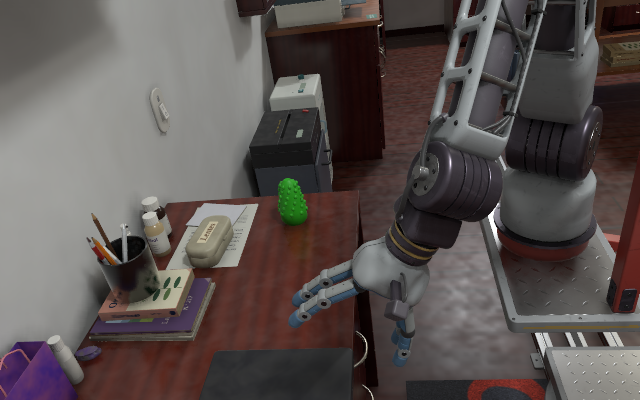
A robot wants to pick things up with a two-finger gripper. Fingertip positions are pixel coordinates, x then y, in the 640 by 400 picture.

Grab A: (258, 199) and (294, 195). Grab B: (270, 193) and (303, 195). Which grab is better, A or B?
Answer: B

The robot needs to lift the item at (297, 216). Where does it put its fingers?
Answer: [[272, 190], [306, 192]]

